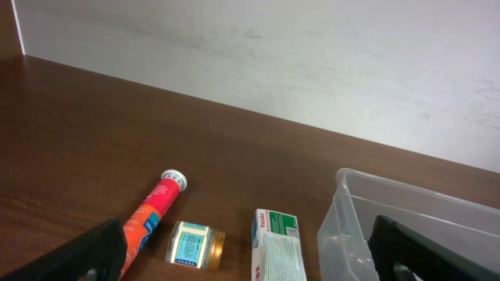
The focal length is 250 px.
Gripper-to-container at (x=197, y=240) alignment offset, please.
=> Left 50 mm and down 118 mm
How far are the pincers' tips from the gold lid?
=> 163 mm
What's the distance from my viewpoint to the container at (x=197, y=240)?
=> 239 mm
